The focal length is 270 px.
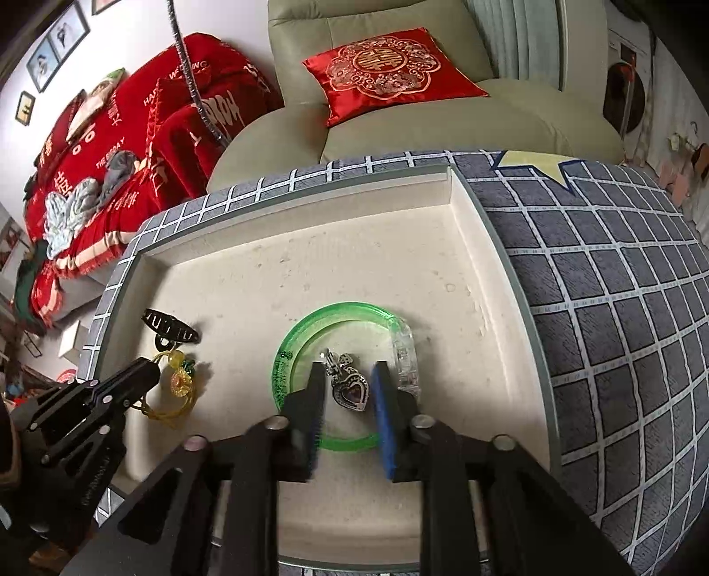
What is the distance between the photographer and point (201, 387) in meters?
0.152

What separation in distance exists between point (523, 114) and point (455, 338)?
1.927ft

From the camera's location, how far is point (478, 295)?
0.142 meters

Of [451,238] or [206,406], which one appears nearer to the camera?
[206,406]

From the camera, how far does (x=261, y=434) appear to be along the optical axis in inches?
2.64

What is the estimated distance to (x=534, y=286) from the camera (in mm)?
137

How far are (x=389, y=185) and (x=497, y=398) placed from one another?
0.146m

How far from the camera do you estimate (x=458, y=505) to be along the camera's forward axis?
42 mm

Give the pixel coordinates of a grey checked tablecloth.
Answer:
(621, 310)

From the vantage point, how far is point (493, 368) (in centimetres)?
12.0

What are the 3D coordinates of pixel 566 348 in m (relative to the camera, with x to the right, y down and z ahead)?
(0.121, 0.026, 0.113)

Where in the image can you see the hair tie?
(177,381)

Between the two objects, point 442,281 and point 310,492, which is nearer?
point 310,492

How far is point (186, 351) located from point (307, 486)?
0.125 metres

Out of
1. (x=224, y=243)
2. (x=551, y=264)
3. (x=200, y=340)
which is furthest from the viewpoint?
(x=224, y=243)

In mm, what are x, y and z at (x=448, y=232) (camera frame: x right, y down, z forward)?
(68, -47, 170)

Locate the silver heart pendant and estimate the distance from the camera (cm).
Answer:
[350,390], 12.6 cm

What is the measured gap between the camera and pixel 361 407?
121mm

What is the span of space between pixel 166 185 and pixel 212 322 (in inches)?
27.12

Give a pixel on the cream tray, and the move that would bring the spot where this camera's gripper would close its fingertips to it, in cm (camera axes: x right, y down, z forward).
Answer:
(310, 266), offset (-2.5, -6.1, 5.1)

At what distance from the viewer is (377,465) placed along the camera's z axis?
11.0cm

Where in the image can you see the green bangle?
[310, 328]
